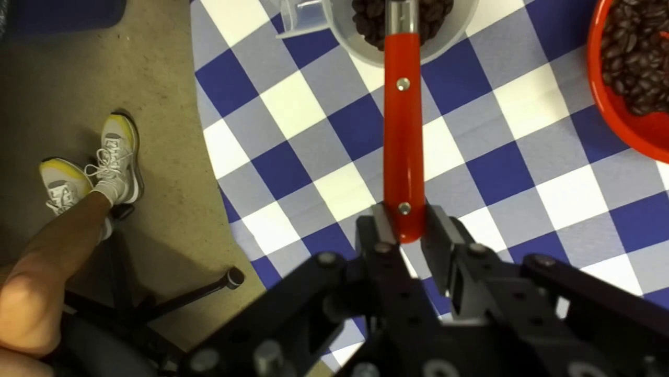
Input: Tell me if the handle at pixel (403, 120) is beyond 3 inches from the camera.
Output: Yes.
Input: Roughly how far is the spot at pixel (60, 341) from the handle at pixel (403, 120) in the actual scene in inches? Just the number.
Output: 43.2
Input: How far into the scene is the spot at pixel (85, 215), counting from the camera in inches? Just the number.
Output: 41.9
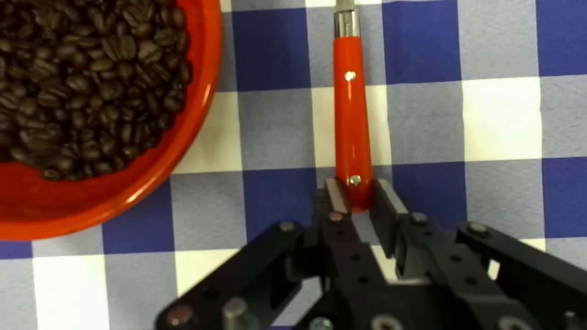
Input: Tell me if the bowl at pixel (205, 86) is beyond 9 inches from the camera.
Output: No.
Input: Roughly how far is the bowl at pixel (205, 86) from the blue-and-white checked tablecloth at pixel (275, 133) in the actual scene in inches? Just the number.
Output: 2.4
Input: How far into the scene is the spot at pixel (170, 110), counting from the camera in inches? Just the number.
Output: 6.6
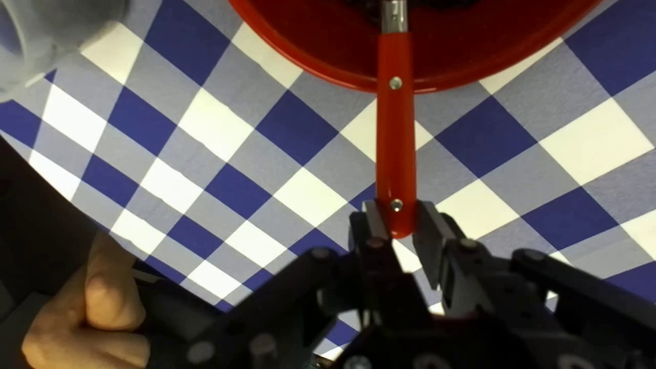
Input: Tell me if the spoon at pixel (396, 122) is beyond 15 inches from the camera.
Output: No.
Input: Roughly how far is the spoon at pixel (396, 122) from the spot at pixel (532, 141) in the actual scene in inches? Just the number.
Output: 4.5
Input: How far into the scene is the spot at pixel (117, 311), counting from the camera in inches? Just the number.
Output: 38.6
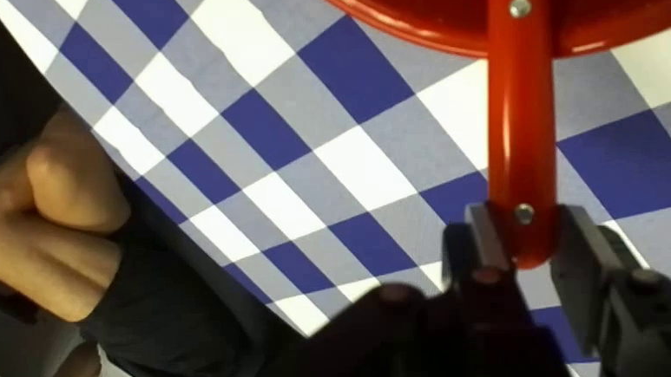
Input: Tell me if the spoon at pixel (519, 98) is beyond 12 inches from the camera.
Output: No.
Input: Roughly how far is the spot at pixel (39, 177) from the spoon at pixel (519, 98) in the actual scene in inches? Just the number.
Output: 41.7
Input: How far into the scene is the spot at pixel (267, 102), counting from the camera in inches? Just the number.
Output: 12.6
